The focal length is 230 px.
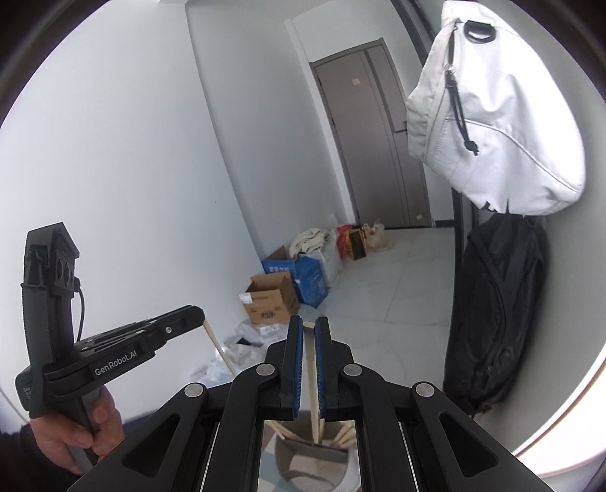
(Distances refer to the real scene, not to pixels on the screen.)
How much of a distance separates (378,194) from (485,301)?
7.318 feet

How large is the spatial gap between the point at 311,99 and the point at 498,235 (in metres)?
2.376

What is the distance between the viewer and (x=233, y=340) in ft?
4.081

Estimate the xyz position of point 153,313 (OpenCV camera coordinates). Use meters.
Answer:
(-0.711, 0.229, 0.875)

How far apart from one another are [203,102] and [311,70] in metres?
1.524

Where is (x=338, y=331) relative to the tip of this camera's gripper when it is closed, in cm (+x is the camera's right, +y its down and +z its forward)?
(15.4, 34.0, 111.7)

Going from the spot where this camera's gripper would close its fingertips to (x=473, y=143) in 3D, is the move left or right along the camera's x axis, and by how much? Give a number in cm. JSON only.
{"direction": "right", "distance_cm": 14.0}

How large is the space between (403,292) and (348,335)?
1.561ft

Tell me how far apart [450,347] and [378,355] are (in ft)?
1.909

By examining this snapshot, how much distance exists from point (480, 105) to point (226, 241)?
4.156 ft

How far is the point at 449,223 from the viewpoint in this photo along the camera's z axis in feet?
6.679

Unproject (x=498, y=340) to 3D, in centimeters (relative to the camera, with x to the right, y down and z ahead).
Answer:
(28.7, 11.8, 25.6)

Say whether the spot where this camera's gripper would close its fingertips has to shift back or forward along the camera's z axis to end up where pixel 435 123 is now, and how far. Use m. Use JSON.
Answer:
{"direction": "forward", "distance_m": 0.038}

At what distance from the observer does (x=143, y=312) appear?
830mm

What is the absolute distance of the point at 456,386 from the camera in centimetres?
37.2

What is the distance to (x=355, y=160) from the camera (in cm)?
224.8

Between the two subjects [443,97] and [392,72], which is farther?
[392,72]

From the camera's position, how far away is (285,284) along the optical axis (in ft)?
4.069

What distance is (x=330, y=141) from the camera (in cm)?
221.5

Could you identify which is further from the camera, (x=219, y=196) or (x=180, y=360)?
(x=219, y=196)

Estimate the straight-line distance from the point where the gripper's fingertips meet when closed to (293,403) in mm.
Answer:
66

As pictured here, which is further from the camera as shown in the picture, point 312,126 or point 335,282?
point 312,126

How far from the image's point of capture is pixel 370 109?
6.121 ft

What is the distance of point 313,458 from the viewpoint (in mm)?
271

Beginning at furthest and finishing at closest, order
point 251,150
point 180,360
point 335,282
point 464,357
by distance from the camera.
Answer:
point 335,282 → point 251,150 → point 180,360 → point 464,357

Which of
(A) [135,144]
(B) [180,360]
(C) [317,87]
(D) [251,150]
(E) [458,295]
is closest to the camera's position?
(E) [458,295]

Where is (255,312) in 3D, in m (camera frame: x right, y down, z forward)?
(-0.300, 0.273, 1.249)
